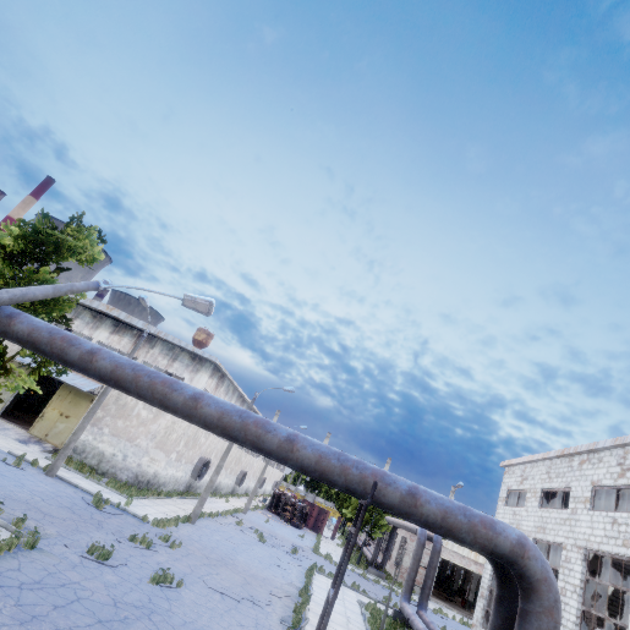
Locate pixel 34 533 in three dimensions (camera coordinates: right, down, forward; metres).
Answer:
(-8.70, 6.87, 12.87)

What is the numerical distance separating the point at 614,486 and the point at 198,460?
100ft

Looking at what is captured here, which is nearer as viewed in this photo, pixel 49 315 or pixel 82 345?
pixel 82 345

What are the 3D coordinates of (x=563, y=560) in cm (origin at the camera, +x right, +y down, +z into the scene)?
(1099, 1088, 1659)

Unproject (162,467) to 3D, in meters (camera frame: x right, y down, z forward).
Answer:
(-10.84, 11.01, 28.87)

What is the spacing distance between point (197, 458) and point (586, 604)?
28951 mm

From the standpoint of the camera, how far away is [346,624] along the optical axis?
18.3 meters

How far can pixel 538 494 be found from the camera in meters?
20.6

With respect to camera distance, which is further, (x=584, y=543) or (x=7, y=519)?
(x=584, y=543)

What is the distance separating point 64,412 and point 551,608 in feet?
105

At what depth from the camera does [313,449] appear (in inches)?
264

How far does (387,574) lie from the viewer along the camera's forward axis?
40862 millimetres

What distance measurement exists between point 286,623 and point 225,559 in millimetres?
6271

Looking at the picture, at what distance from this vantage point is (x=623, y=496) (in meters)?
20.8

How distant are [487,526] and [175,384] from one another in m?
5.82

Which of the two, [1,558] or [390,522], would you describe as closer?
[1,558]

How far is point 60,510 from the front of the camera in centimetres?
1682

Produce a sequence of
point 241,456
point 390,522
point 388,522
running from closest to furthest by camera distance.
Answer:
point 390,522
point 388,522
point 241,456

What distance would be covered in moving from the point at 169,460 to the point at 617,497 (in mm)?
28860

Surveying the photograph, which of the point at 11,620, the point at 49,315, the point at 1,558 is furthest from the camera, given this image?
the point at 49,315

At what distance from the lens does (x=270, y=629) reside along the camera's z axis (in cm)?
1393

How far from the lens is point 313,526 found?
5366 centimetres

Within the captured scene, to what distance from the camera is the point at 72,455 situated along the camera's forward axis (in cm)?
2796
